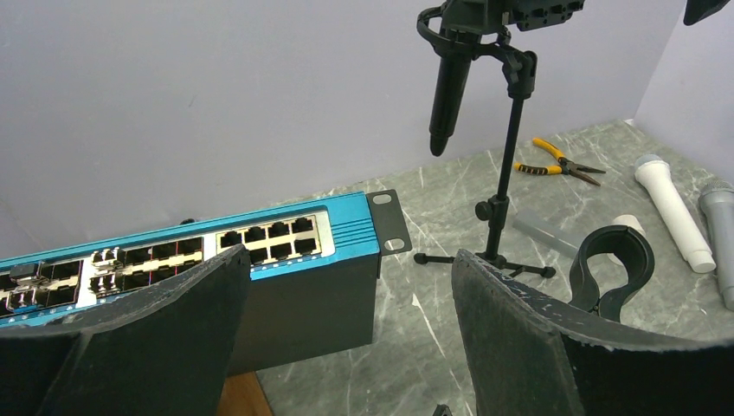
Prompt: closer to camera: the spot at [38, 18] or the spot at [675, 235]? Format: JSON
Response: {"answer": "spot at [38, 18]"}

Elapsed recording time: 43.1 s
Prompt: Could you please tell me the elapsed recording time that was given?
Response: 43.1 s

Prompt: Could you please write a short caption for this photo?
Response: A gripper reaches toward a blue and black network switch on a grey marbled surface.

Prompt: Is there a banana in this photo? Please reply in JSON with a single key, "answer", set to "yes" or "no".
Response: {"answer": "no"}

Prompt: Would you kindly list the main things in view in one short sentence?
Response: In view are a network switch, a small black tripod stand, yellow and black pliers, two microphone-like objects, a curved black band and the gripper's dark fingers.

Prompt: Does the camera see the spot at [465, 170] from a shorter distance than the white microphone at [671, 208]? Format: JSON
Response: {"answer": false}

